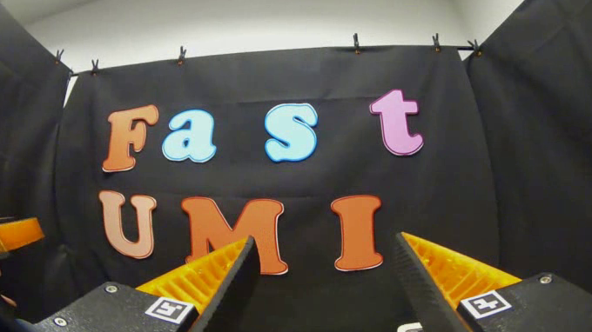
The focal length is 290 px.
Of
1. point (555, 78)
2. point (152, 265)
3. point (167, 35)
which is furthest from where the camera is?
point (167, 35)

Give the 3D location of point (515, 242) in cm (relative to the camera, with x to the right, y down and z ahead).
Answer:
(77.0, 37.1, 74.9)

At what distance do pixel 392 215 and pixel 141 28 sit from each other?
2.557 meters

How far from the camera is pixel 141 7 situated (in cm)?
192.7

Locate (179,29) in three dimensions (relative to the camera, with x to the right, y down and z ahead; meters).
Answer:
(-1.048, -1.277, 1.981)

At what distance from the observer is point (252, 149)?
3.217ft

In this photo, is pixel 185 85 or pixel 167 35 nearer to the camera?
pixel 185 85

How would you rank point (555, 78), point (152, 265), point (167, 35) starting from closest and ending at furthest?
1. point (555, 78)
2. point (152, 265)
3. point (167, 35)

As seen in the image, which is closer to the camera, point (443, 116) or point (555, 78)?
point (555, 78)

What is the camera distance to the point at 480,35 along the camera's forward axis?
1.727 metres

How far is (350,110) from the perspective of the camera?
1006 millimetres

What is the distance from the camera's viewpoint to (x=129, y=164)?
96.2cm

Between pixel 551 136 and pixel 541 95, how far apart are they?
0.570 feet

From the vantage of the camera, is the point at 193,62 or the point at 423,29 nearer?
the point at 193,62

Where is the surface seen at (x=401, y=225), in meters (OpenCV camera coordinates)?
(0.375, 0.260, 0.948)

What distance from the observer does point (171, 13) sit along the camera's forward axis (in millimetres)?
1968

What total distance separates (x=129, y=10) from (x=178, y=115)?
2027mm

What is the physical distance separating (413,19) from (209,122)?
2289 millimetres

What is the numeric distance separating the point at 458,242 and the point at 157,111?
128.9 centimetres

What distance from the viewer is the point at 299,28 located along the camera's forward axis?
2.071 metres

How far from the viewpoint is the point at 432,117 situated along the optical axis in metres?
1.005

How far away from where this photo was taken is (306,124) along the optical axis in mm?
994

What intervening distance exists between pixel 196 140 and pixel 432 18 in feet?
8.301
